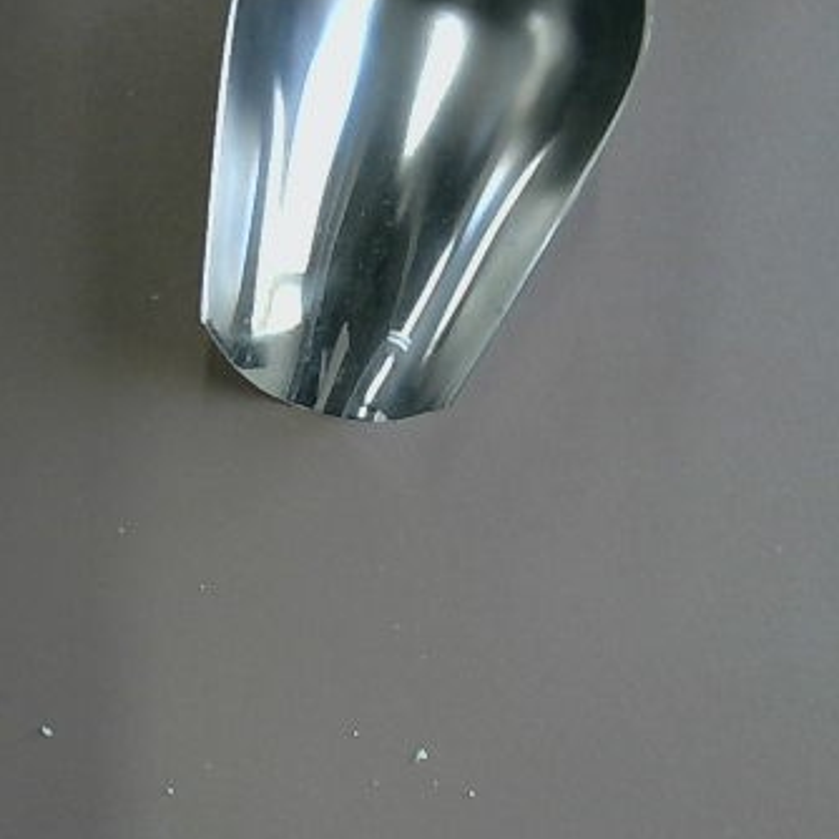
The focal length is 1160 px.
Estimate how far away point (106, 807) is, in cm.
31.9
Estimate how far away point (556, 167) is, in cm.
29.0
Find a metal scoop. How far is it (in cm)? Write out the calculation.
Position in the image: (433, 51)
Edges: (216, 131), (589, 167)
Size in pixels = sqrt((589 - 216)**2 + (167 - 131)**2) = 375 px
Actual size ~ 9.2 cm
Depth = focal length * actual size / size in pixels = 1160 * 9.2 / 375 = 28.5 cm
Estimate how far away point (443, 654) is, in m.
0.319
